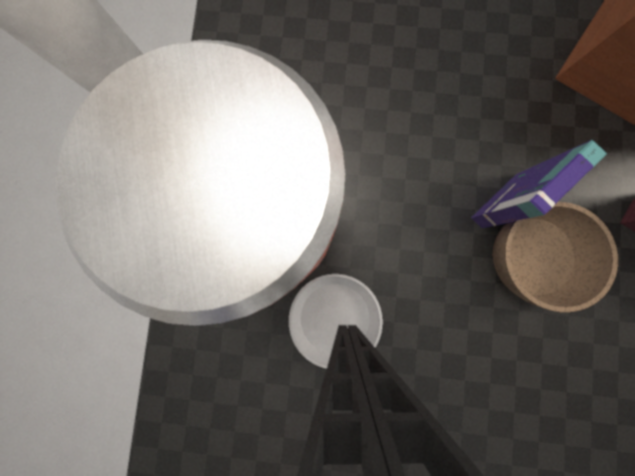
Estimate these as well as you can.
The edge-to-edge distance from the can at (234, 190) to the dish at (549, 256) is 9.4 centimetres.
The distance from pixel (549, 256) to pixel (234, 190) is 19.1 centimetres.
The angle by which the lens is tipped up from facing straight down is 5 degrees.
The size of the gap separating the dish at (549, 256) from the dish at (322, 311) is 7.1 centimetres.
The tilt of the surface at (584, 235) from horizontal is 76 degrees.
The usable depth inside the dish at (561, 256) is 1.9 centimetres.
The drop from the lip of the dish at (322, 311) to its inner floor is 0.7 centimetres.
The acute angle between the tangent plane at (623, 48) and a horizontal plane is 90 degrees.
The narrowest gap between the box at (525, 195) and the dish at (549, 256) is 0.4 centimetres.
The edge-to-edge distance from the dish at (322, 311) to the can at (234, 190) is 0.4 centimetres.
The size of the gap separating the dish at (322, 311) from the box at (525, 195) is 7.8 centimetres.
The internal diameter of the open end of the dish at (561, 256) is 5.4 centimetres.
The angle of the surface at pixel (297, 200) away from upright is 90 degrees.
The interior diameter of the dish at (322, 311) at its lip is 5.1 centimetres.
